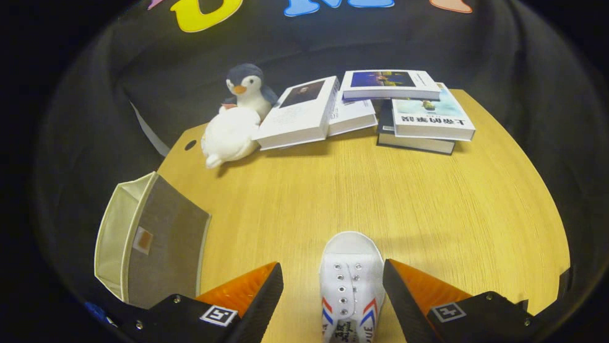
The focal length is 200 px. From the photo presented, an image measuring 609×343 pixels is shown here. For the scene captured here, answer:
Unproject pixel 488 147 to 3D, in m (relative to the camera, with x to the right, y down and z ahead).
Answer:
(0.424, -0.080, 0.327)

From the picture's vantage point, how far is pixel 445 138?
0.326 m

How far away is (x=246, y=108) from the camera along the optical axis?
50.5cm

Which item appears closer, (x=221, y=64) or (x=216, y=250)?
(x=216, y=250)

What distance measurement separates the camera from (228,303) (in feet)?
0.266

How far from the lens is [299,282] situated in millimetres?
268

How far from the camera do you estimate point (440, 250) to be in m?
0.230

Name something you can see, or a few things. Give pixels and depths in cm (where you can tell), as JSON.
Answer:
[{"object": "wooden table", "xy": [400, 198], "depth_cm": 31.7}, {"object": "small white canvas shoe", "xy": [351, 293], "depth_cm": 19.1}, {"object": "penguin plush", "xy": [249, 89], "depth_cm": 48.3}, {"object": "white plush", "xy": [231, 135], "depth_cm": 45.3}, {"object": "storage box", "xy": [147, 243]}]

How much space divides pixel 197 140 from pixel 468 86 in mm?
1070

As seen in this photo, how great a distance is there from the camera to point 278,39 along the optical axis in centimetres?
55.8

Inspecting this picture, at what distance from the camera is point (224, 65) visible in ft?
2.122

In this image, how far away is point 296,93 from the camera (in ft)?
1.801

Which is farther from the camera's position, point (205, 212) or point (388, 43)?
point (388, 43)

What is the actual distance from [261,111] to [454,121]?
18.58 inches

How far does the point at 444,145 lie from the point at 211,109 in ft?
2.891

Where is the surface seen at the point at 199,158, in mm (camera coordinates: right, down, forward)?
(-345, -55, 604)

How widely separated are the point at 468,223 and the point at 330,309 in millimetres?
262

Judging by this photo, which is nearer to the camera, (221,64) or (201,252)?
(201,252)
